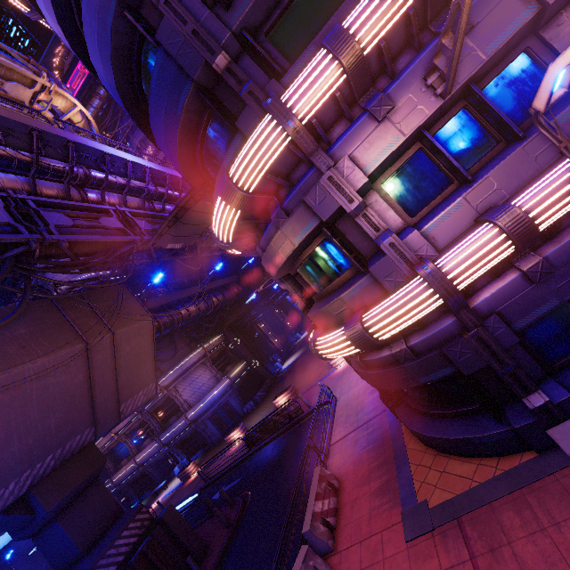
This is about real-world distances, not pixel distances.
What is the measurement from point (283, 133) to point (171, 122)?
13.0ft

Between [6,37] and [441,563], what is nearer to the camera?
[441,563]

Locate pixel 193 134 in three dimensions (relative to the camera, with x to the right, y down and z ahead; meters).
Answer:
(-2.67, -4.41, 8.33)

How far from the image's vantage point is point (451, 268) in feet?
18.1

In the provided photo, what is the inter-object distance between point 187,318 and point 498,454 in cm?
2105

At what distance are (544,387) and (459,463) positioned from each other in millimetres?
2888

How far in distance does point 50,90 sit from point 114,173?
6325mm

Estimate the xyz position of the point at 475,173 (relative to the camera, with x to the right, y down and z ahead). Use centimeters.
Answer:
(421, -247, 631)

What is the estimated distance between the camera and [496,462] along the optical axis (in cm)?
676

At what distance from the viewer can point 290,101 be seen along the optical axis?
228 inches

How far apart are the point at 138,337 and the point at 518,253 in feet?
55.4

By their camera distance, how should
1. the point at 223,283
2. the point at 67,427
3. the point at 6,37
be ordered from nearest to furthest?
1. the point at 67,427
2. the point at 223,283
3. the point at 6,37

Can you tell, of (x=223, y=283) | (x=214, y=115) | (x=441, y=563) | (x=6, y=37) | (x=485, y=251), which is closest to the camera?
(x=485, y=251)

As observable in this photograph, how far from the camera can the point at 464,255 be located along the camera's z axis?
543 centimetres

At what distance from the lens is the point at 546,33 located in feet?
18.4

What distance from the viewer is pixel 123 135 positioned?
43531 mm

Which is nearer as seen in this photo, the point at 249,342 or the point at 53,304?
the point at 53,304

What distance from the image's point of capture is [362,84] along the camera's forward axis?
19.6 feet

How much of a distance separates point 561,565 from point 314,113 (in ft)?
29.9

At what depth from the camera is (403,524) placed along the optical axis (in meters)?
7.18

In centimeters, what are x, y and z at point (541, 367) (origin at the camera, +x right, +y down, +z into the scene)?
(595, 191, 660)

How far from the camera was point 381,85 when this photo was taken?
6.23 m

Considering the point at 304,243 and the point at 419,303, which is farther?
the point at 304,243
